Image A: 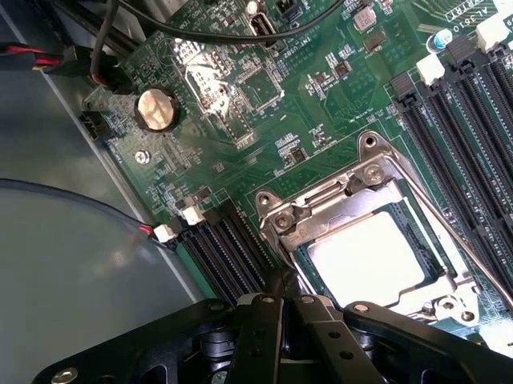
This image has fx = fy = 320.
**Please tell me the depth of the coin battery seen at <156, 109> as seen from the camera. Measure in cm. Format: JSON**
{"value_cm": 15.6}

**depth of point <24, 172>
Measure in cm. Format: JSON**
{"value_cm": 13.0}

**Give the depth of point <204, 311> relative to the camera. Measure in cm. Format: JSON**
{"value_cm": 10.4}

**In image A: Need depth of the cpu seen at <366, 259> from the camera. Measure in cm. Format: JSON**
{"value_cm": 14.6}

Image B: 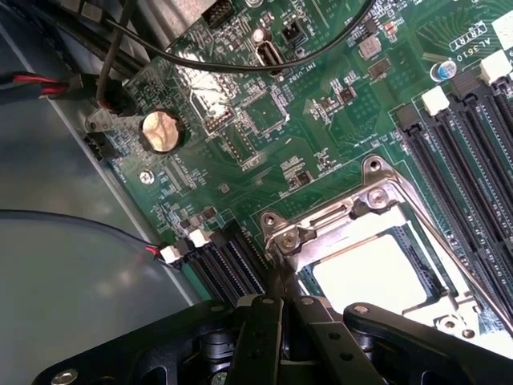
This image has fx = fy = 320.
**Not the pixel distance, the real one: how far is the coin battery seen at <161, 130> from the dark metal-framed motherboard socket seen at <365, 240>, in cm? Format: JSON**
{"value_cm": 11.1}

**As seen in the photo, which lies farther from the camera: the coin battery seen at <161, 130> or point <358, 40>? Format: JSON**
{"value": "coin battery seen at <161, 130>"}

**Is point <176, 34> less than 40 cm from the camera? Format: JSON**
{"value": true}

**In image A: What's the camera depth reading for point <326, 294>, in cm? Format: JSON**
{"value_cm": 16.0}

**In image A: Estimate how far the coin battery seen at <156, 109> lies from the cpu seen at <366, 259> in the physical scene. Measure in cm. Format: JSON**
{"value_cm": 12.5}

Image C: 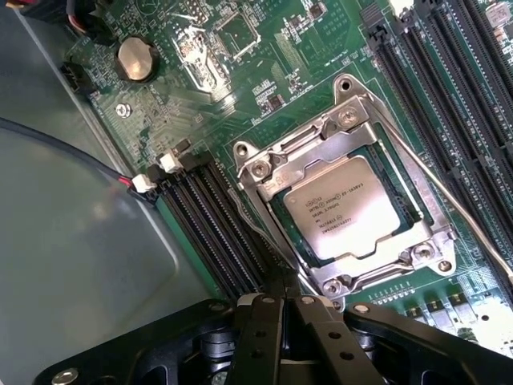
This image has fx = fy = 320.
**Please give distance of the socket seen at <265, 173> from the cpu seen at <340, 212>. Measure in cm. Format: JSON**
{"value_cm": 4.0}

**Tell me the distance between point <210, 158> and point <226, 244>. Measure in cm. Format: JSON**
{"value_cm": 4.8}

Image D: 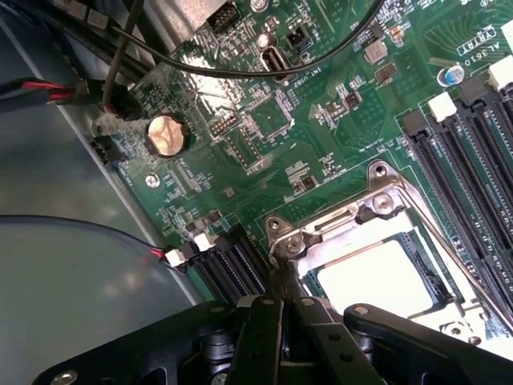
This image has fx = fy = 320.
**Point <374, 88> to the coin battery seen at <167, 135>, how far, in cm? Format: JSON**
{"value_cm": 9.8}

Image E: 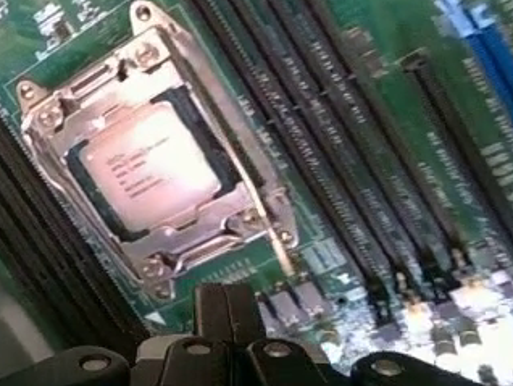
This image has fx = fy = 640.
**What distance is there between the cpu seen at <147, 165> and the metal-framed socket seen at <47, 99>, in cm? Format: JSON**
{"value_cm": 4.6}

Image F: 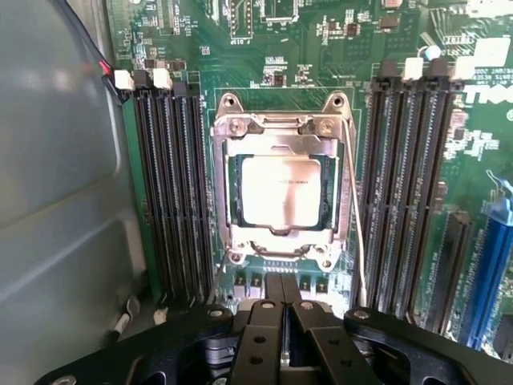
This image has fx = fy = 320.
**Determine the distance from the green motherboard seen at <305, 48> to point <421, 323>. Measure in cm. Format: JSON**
{"value_cm": 17.8}

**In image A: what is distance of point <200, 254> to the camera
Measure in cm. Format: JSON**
{"value_cm": 17.3}

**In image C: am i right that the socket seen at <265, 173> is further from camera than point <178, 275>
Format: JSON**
{"value": false}

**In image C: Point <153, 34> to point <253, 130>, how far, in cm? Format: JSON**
{"value_cm": 6.9}

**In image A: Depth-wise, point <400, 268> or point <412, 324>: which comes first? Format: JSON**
{"value": "point <412, 324>"}

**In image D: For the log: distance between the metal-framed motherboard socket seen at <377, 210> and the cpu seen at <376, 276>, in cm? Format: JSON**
{"value_cm": 3.3}

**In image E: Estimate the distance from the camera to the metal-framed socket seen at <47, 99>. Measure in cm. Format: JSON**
{"value_cm": 22.8}

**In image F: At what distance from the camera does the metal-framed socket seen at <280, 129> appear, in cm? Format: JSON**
{"value_cm": 16.4}

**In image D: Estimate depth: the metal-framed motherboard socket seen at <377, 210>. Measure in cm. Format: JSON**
{"value_cm": 13.9}

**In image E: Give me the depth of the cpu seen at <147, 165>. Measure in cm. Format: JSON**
{"value_cm": 22.7}

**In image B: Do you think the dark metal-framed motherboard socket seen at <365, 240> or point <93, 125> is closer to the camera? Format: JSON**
{"value": "dark metal-framed motherboard socket seen at <365, 240>"}

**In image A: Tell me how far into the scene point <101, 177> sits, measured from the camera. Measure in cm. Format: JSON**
{"value_cm": 16.6}

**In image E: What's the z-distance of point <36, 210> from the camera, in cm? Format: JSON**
{"value_cm": 24.9}

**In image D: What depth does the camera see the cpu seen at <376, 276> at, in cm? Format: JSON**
{"value_cm": 14.7}

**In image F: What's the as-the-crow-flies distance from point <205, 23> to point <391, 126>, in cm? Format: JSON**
{"value_cm": 10.7}

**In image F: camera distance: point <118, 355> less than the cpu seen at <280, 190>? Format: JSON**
{"value": true}

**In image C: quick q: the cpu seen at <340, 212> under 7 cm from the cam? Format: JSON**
{"value": false}

